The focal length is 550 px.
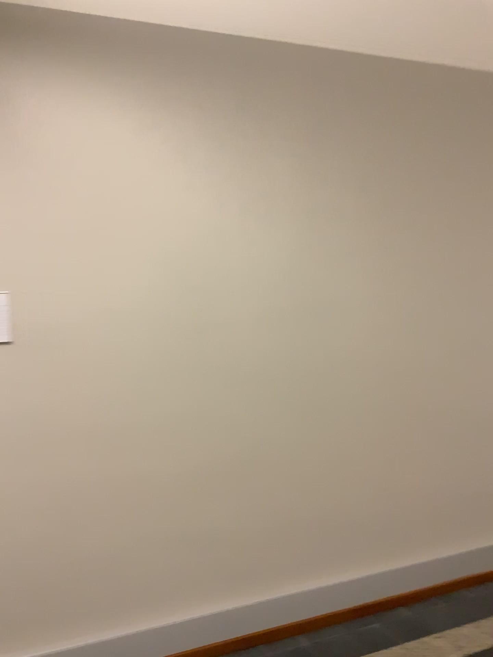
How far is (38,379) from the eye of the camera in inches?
92.9

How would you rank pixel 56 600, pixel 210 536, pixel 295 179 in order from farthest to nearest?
pixel 295 179
pixel 210 536
pixel 56 600

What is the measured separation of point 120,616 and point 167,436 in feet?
2.69

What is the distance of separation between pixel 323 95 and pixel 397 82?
509mm

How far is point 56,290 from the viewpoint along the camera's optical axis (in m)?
2.40

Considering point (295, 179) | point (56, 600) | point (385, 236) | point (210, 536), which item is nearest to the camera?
point (56, 600)

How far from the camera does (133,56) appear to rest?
2566mm

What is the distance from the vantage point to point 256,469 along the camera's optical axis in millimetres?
2723

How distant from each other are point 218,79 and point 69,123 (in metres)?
0.78

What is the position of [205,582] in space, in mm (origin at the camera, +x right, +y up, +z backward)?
(-191, -1252, -2613)

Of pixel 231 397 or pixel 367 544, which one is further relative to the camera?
pixel 367 544

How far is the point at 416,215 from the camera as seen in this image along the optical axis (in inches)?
123

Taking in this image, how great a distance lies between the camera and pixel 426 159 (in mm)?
3176

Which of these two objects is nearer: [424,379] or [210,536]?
[210,536]

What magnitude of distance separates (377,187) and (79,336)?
1.79 m

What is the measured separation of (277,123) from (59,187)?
45.6 inches

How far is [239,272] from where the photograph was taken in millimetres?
2725

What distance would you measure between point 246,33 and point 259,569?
2.71 meters

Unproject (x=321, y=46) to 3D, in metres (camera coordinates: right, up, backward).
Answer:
(0.41, 1.48, -2.94)

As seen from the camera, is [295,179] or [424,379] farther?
[424,379]

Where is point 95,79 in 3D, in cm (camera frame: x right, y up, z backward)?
(-69, 111, -250)

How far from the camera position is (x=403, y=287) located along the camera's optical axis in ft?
10.1

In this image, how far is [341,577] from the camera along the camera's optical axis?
2863mm
